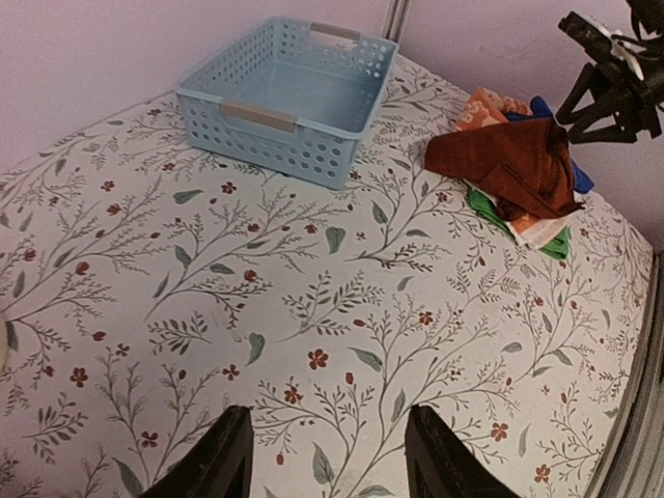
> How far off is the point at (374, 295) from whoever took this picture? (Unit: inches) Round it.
Roughly 12 inches from the viewpoint.
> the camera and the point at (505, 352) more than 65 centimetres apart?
no
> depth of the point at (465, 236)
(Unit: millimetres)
Roughly 371 millimetres.
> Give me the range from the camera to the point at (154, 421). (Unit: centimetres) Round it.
The depth is 22 centimetres.
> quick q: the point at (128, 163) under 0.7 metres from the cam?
yes
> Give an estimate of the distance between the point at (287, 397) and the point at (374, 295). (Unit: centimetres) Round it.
~12 centimetres
